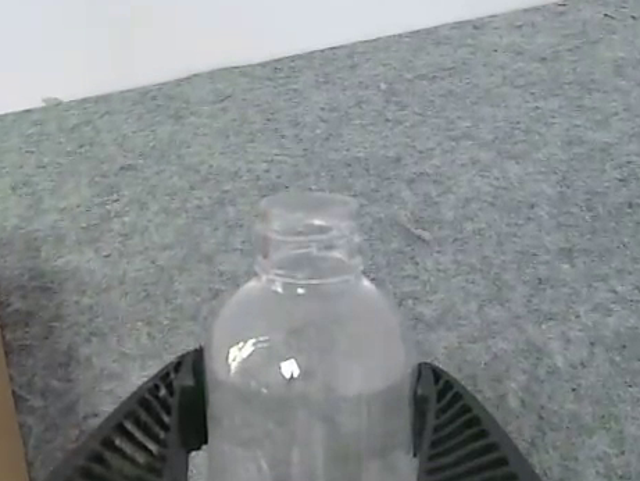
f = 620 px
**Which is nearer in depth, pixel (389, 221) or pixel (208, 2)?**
Pixel (389, 221)

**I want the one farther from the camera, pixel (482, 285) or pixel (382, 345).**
Pixel (482, 285)

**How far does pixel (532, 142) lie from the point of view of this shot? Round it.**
About 16 inches

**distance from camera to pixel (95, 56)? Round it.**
About 18 inches

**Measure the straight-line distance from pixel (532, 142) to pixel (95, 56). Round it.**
About 12 inches

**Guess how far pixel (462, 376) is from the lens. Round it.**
About 11 inches

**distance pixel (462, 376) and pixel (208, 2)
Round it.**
About 13 inches

